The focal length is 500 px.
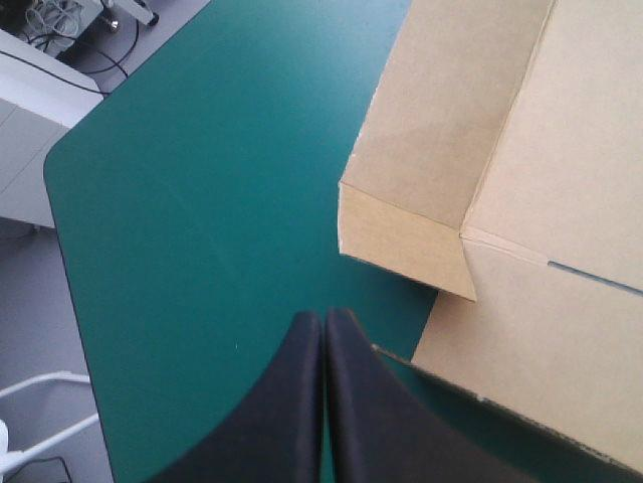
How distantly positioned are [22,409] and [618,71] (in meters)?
2.01

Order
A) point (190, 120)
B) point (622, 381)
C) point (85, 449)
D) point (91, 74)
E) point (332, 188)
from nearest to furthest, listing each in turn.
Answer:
point (622, 381), point (332, 188), point (190, 120), point (85, 449), point (91, 74)

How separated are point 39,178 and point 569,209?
5.391 ft

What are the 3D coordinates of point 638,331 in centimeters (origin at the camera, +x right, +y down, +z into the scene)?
(19.3, 6.9, 30.3)

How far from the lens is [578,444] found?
303mm

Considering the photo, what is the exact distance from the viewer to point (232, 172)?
0.48 metres

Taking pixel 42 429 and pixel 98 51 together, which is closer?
pixel 42 429

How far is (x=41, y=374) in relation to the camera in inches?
65.13

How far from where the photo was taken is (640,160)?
12.69 inches

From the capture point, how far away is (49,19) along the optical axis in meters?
2.38

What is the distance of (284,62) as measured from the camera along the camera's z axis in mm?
488

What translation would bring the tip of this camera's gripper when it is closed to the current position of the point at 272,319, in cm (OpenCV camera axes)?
(-4.0, 5.6, 30.5)

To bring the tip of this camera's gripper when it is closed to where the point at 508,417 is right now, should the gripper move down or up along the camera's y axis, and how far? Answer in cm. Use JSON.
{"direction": "down", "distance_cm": 9.9}

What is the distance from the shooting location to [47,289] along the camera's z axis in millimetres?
1833

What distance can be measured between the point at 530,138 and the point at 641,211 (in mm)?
85

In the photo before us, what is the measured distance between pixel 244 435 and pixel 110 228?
52.7 cm

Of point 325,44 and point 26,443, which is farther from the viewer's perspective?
point 26,443

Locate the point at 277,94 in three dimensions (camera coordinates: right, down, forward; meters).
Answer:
(-0.038, -0.119, 0.482)

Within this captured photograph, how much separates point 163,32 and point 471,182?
2134 millimetres

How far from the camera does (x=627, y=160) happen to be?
32.6cm

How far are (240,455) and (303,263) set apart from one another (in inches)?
14.17

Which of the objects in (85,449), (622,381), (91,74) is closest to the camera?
(622,381)

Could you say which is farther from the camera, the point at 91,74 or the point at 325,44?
the point at 91,74

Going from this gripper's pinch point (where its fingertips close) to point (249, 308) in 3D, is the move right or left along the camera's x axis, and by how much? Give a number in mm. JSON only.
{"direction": "left", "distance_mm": 62}

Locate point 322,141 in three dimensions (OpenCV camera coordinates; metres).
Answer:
(0.004, -0.068, 0.445)

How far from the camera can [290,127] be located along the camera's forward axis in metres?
0.47

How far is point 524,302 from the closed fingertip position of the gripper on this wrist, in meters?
0.26
